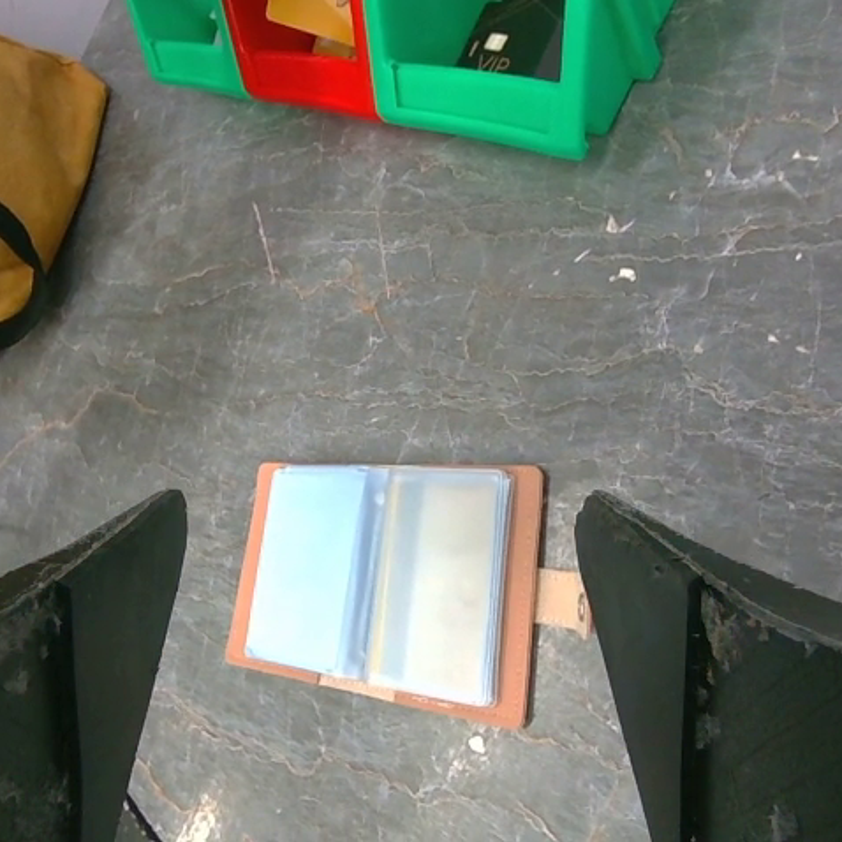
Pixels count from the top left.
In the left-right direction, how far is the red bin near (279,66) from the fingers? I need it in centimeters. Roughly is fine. Should be 6 centimeters to the left.
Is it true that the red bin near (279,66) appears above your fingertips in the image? Yes.
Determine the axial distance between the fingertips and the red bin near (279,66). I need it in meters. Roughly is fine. That'd be 0.33 meters.
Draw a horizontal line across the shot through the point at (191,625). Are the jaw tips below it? No.
